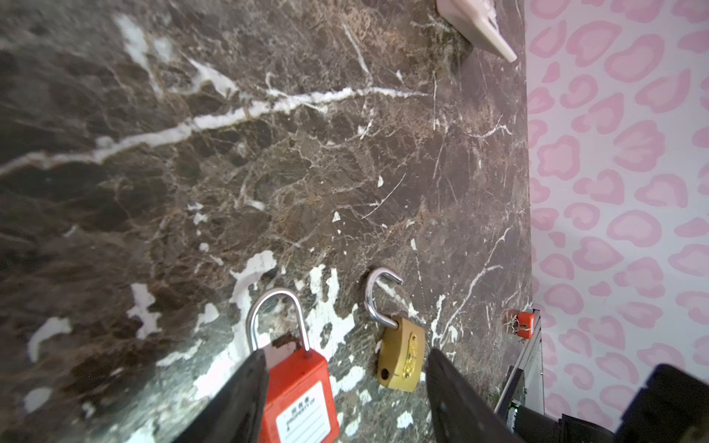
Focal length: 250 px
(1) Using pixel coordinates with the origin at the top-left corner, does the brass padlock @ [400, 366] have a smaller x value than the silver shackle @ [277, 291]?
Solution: no
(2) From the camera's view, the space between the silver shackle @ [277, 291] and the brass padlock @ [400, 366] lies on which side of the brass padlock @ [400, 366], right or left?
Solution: left
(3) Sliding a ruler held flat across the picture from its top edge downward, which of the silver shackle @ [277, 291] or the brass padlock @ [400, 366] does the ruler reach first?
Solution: the silver shackle
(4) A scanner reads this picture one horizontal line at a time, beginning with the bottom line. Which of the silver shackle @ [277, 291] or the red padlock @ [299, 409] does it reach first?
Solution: the red padlock
